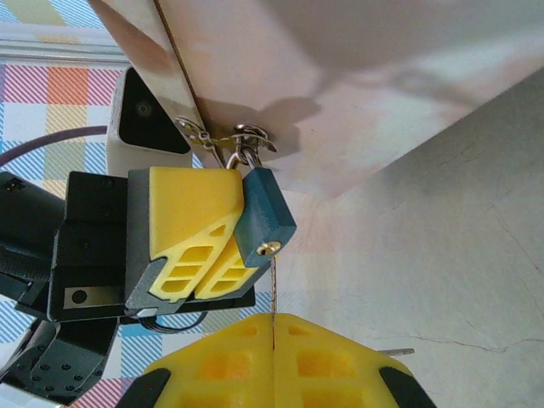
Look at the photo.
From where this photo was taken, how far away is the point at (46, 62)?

75.3 centimeters

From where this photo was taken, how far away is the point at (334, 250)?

34.3 centimeters

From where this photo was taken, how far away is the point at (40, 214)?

20.4 centimeters

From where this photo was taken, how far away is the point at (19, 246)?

19.6 centimeters

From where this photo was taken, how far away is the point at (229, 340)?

7.5 centimeters

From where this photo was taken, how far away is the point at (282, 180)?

17.0 centimeters

